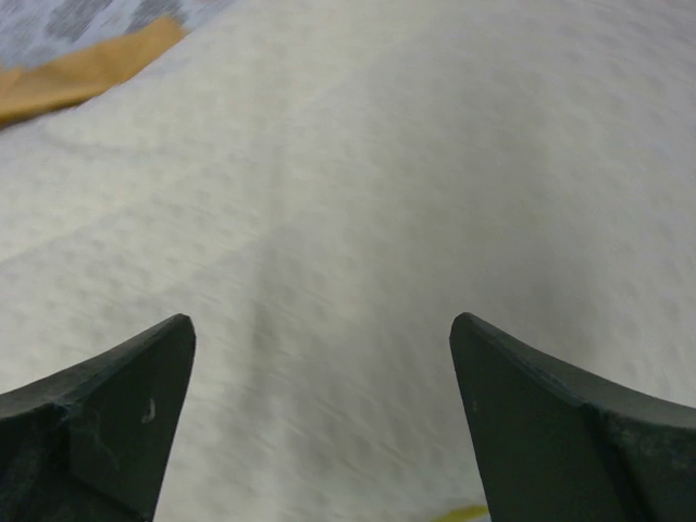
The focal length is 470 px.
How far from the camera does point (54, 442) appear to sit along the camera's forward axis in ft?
0.233

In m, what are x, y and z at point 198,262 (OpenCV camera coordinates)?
(-0.074, 0.001, 0.229)

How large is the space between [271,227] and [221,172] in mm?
42

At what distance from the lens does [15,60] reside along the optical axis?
42.2cm

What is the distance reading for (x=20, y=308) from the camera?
235 millimetres

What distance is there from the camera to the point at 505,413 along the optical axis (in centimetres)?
10.6

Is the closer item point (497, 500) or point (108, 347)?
point (497, 500)

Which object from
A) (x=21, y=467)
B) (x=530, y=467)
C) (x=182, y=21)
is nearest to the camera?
(x=21, y=467)

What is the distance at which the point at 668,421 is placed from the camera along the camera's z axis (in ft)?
0.213

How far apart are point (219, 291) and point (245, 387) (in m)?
0.047

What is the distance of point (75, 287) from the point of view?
233 mm

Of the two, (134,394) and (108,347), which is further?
(108,347)

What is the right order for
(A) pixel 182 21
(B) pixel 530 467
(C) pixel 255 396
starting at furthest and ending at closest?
(A) pixel 182 21 → (C) pixel 255 396 → (B) pixel 530 467

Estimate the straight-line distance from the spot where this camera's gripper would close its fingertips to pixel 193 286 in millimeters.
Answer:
102

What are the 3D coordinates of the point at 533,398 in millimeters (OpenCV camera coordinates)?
(36, 27, 92)

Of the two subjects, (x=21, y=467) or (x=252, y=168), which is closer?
(x=21, y=467)

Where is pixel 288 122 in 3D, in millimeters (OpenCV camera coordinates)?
(-31, -72, 243)

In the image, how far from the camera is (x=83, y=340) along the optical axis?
0.742ft

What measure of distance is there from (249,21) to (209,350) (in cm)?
17.8

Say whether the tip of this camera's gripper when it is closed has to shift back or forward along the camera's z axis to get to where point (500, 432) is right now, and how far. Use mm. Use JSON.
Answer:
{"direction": "back", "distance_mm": 41}

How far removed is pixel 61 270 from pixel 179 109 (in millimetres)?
106

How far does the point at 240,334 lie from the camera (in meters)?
0.212

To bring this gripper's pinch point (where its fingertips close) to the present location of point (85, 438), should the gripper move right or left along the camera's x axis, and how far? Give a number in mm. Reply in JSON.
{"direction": "left", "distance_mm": 39}

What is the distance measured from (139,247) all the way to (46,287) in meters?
0.055

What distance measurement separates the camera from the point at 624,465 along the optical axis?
0.212ft

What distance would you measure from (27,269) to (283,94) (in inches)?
6.50

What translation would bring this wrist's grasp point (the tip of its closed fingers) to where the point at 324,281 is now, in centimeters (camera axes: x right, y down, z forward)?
(-0.3, -1.0, 6.7)
